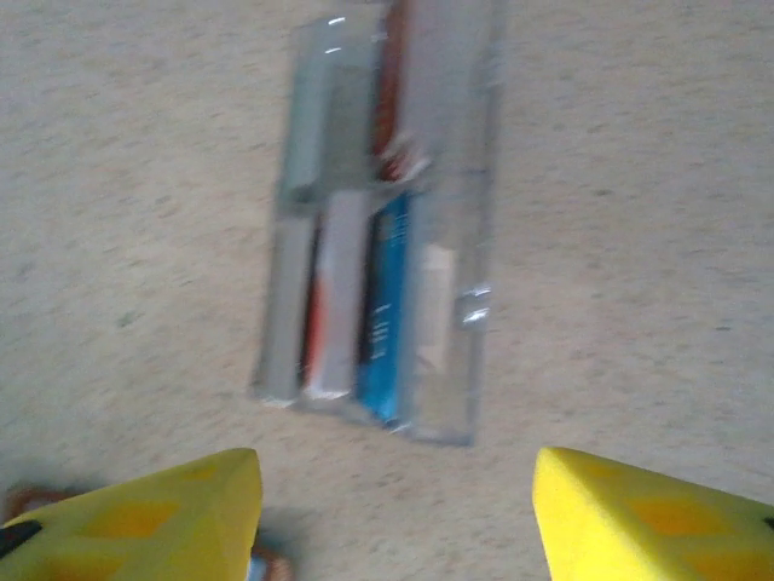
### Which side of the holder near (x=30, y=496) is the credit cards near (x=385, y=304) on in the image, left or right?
right

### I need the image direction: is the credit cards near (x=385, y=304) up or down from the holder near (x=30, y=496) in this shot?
up

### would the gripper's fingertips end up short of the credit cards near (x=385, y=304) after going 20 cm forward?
No

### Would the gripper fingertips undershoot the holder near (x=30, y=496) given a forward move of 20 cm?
No

